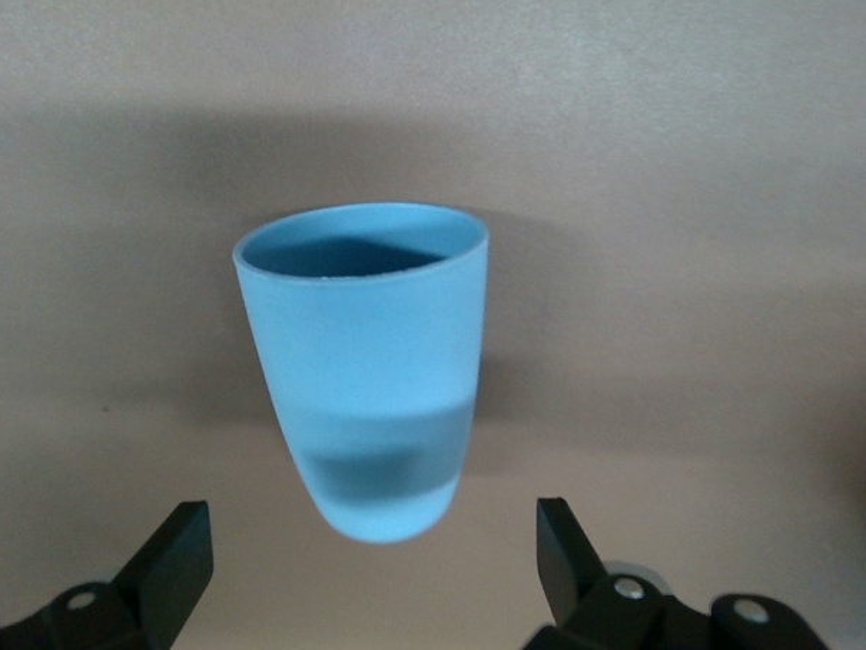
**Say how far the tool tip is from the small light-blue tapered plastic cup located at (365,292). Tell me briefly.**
Something like 6.5 centimetres.

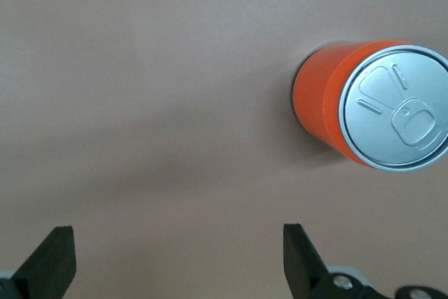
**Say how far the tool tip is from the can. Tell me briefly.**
Something like 37.9 centimetres.

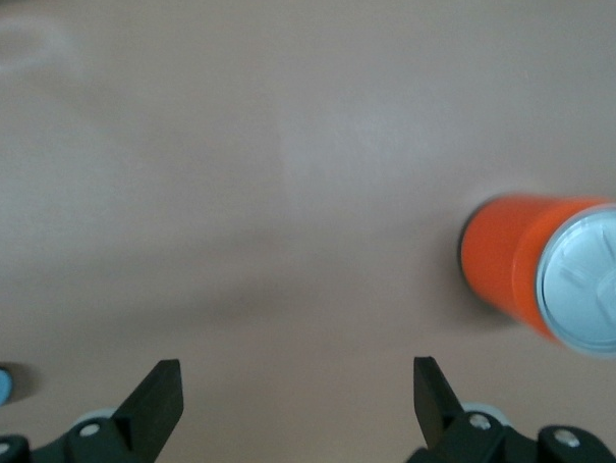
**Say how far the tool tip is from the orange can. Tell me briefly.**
Something like 37.4 centimetres.

